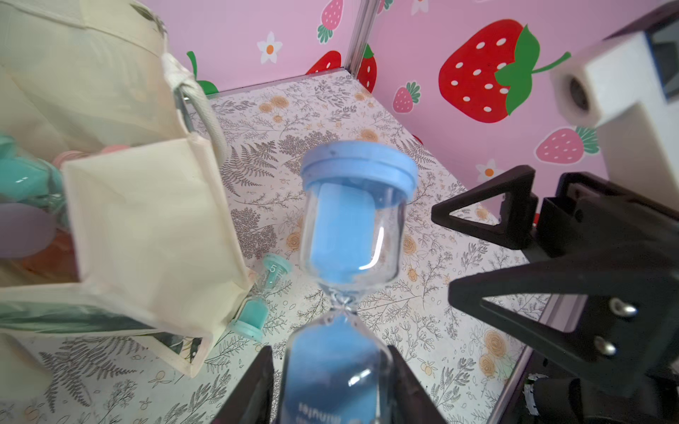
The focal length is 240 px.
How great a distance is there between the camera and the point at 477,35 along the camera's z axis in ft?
1.573

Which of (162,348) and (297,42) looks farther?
(297,42)

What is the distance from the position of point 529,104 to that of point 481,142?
4.13 inches

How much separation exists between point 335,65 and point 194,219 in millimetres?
691

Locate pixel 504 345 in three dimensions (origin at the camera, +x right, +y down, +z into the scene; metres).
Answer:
(0.282, 0.190, 0.384)

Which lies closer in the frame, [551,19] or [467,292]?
[467,292]

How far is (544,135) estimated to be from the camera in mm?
464

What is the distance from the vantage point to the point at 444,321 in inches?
14.90

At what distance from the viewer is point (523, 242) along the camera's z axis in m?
0.187

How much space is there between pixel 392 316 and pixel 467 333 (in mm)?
130

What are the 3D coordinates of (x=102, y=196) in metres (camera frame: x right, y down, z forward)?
(-0.110, -0.011, 0.115)

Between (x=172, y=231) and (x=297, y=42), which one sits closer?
(x=172, y=231)

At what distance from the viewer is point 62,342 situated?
0.862 feet

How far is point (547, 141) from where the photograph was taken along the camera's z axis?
464 mm

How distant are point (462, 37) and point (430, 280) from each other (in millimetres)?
479

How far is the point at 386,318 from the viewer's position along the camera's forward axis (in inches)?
14.08

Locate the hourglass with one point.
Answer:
[353, 227]

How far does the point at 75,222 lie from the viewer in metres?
0.099
